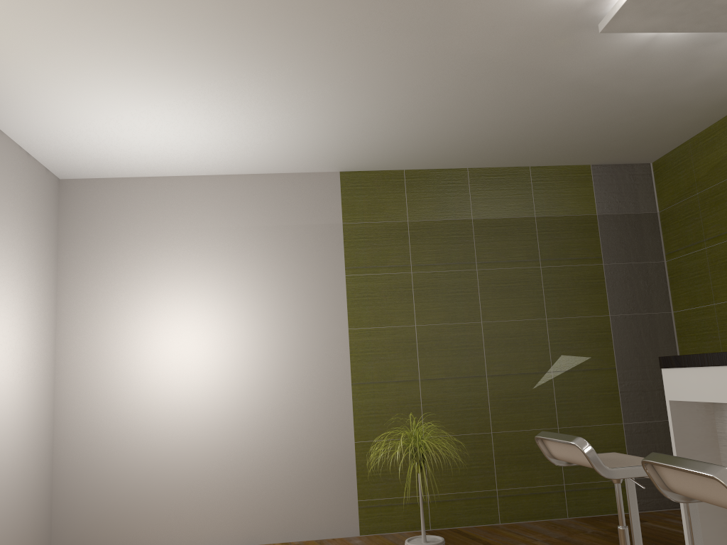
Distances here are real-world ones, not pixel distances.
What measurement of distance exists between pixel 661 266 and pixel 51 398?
4770 mm

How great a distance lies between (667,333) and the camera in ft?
16.5

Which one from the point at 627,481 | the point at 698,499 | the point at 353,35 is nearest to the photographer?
the point at 698,499

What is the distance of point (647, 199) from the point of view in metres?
5.20

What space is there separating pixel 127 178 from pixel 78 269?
780 millimetres

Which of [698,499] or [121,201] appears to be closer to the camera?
[698,499]

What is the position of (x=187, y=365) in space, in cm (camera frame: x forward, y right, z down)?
(464, -130, 68)

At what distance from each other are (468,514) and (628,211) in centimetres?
274

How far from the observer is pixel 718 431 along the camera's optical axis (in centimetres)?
280

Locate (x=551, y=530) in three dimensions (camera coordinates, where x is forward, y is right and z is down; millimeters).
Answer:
(4385, 1313, 1798)

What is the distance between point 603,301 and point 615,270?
28 centimetres

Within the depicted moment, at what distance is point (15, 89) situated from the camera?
3.38 meters

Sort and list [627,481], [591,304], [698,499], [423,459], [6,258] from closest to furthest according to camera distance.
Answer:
[698,499]
[627,481]
[423,459]
[6,258]
[591,304]

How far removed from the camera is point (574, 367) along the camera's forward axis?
490 cm

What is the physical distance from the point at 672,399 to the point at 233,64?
8.71 feet

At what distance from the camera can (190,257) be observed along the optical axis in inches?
188

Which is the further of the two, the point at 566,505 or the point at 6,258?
the point at 566,505

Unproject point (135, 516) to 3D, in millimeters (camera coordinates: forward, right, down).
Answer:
(4435, -1608, 1718)

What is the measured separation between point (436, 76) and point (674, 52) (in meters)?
1.29

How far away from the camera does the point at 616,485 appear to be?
2469 mm

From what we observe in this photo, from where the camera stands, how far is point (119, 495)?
14.6 ft

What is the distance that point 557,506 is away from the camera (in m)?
4.71

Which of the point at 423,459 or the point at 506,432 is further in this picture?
the point at 506,432
